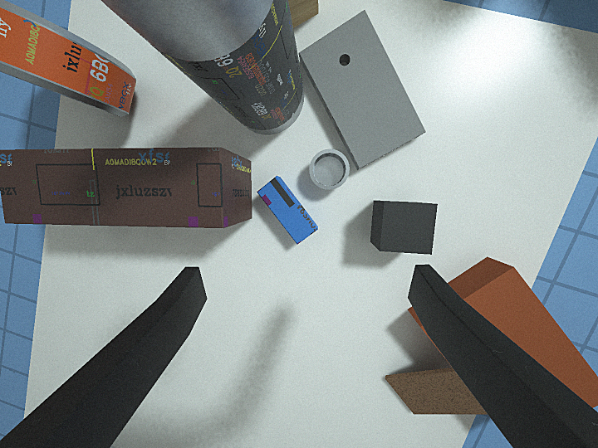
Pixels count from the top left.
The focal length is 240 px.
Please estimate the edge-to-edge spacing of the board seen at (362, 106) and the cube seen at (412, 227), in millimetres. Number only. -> 28
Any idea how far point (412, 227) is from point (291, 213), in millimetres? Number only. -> 87
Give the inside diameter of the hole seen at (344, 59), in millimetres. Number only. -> 8
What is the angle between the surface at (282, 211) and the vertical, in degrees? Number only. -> 90
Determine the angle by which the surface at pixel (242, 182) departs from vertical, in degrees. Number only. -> 0
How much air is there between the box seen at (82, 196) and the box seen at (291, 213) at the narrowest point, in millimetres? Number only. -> 9
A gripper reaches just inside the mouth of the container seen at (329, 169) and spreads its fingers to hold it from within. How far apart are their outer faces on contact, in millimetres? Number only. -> 25
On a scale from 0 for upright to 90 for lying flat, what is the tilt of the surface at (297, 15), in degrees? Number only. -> 0
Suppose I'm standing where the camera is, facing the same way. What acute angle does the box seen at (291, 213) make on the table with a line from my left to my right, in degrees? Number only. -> 52
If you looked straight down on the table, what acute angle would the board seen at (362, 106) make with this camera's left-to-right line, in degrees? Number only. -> 61
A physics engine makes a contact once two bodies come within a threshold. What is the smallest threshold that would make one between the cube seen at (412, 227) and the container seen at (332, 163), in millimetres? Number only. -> 29
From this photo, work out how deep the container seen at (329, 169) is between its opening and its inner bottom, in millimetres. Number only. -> 14
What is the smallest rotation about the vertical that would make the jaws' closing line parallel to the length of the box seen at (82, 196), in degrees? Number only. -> 1
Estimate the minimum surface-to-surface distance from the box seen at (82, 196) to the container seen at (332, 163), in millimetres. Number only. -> 50
